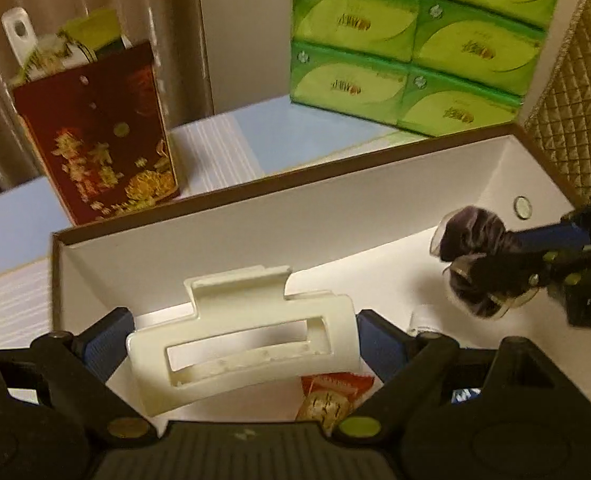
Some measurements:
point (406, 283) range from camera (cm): 32.1
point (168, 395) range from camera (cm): 11.9
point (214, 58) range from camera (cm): 114.2
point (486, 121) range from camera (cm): 38.6
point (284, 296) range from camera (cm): 13.9
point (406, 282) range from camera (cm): 32.1
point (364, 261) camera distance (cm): 33.1
